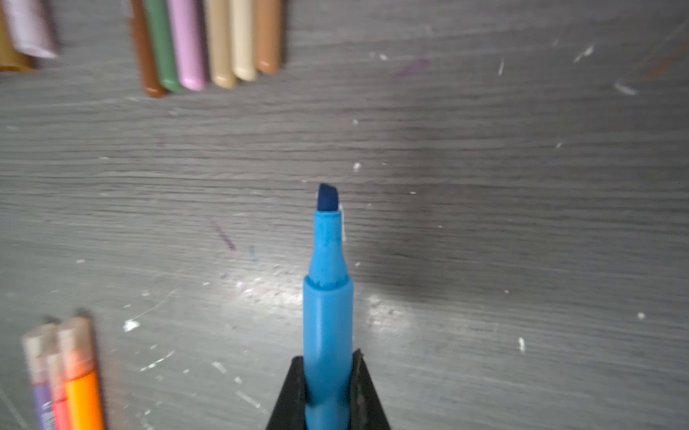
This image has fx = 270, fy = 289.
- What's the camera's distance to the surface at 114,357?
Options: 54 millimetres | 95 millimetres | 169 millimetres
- 169 millimetres
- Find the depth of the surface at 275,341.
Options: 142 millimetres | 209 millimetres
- 142 millimetres
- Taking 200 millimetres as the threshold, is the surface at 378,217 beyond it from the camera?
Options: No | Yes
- No
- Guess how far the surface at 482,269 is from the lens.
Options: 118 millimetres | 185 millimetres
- 118 millimetres
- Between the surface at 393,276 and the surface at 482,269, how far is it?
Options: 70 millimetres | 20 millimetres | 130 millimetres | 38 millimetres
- 38 millimetres
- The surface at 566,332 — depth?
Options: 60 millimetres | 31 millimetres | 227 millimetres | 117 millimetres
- 117 millimetres
